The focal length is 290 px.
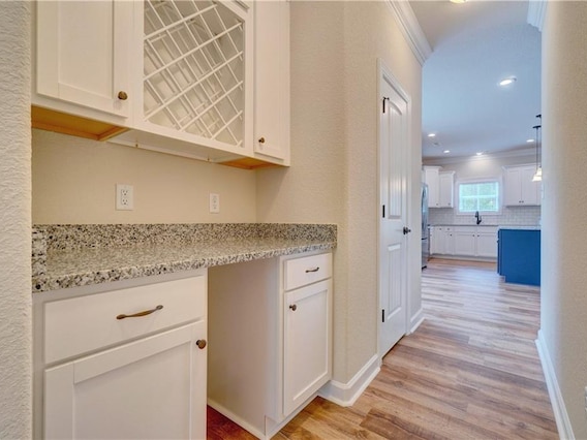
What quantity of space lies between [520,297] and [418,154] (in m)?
2.53

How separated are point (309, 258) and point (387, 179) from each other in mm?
961

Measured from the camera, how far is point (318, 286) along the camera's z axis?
1.48m

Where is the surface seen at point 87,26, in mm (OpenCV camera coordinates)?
(-679, -639, 946)

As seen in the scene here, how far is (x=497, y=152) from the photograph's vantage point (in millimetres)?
7002

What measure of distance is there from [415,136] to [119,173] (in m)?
2.44

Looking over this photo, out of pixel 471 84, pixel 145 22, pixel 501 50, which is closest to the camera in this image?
pixel 145 22

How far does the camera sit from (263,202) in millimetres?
1889

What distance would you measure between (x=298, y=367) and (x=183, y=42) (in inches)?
64.6

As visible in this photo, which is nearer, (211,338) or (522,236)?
(211,338)

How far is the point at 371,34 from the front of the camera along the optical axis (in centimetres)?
178

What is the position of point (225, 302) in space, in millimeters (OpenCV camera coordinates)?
(-344, 419, 1458)

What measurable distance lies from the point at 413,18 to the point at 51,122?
257 centimetres

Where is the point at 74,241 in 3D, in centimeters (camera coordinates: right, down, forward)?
(-85, 8, 111)

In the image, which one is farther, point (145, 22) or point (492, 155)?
point (492, 155)

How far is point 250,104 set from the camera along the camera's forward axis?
149 centimetres

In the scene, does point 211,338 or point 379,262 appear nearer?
point 211,338

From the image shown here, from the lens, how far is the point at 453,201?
7.55m

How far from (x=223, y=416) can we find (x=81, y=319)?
109 cm

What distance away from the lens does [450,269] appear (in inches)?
232

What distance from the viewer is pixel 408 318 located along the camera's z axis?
2474 millimetres

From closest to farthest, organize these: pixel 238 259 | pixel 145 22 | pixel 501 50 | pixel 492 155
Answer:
pixel 238 259
pixel 145 22
pixel 501 50
pixel 492 155

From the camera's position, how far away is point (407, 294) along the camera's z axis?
244 centimetres
